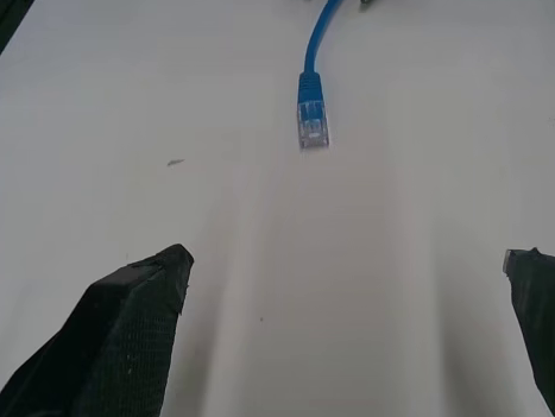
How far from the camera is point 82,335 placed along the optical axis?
68 millimetres

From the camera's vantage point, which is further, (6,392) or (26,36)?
(26,36)

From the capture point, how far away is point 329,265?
15.8 centimetres

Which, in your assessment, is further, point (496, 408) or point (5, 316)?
point (5, 316)

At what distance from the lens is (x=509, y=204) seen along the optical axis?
0.527ft

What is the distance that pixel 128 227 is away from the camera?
18.1 cm

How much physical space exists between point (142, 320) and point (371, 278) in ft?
0.299

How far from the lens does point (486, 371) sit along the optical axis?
129 mm

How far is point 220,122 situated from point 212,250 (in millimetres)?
63

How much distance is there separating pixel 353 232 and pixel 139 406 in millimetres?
103

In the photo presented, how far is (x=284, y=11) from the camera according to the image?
0.805 feet

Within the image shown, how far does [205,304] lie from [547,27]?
19.9cm

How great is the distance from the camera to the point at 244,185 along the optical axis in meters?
0.184

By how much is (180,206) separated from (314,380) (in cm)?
8.5

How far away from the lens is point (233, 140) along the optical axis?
19.8 centimetres

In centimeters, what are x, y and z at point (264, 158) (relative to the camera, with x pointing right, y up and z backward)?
(-0.5, 2.0, -19.0)

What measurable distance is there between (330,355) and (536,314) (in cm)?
6.9

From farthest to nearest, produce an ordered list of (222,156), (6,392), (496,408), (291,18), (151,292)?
1. (291,18)
2. (222,156)
3. (496,408)
4. (151,292)
5. (6,392)

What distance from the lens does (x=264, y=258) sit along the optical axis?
16.4cm

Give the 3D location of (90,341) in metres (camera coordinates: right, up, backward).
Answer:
(-0.026, -0.019, -0.067)

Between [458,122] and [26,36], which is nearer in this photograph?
[458,122]

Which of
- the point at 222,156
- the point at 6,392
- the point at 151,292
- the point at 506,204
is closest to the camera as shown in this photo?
the point at 6,392

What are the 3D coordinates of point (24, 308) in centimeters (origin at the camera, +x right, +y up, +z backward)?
(-8.8, -3.5, -16.7)
